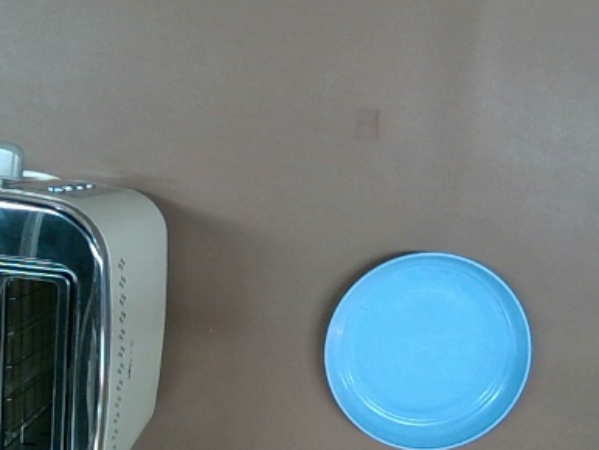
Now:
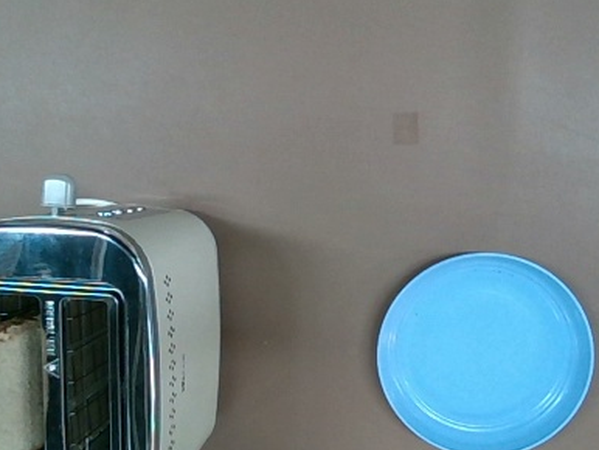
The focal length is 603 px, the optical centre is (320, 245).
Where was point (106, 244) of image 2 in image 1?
[60, 222]
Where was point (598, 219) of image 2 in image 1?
[542, 226]
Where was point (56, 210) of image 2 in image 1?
[1, 182]
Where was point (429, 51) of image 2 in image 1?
[395, 49]
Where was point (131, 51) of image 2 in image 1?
[85, 18]
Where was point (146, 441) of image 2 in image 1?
[90, 430]
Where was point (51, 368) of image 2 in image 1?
out of view
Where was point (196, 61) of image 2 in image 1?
[156, 35]
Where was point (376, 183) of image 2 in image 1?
[334, 177]
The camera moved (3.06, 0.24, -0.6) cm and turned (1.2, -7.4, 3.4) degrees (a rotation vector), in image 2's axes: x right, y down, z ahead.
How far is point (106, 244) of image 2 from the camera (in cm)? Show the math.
Same point in image 1: (60, 222)
Lens distortion: small
Without the rotation = (60, 222) rotated by (-1.2, 7.4, -3.4) degrees = (147, 248)
Shift in x = 147 - 106 = 41 px
Pixels from centre = 147 - 320 = -173 px
Depth = (focal length * move right - pixels from centre * move ahead) / shift = (603 * 3.06 - (-173) * (-0.6)) / 41 = (1845.18 - 103.8) / 41 = 1741.38 / 41 = 42.5 cm
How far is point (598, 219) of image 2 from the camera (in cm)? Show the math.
Same point in image 1: (542, 226)
Lens distortion: small
Without the rotation = (542, 226) rotated by (-1.2, 7.4, -3.4) degrees = (634, 222)
Shift in x = 634 - 598 = 36 px
Pixels from centre = 634 - 320 = 314 px
Depth = (focal length * move right - pixels from centre * move ahead) / shift = (603 * 3.06 - 314 * (-0.6)) / 36 = (1845.18 - (-188.4)) / 36 = 2033.58 / 36 = 56.5 cm
